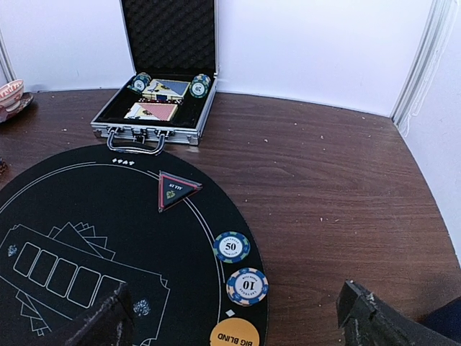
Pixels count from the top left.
(1) How far must the end effector move forward until its tips are level with the triangular marker at [175, 187]? No need to be exact.
Solution: 231 mm
(2) In which direction and by how much should the end effector translate sideways to align with the triangular marker at [175, 187]? No need to be exact.
Solution: left 83 mm
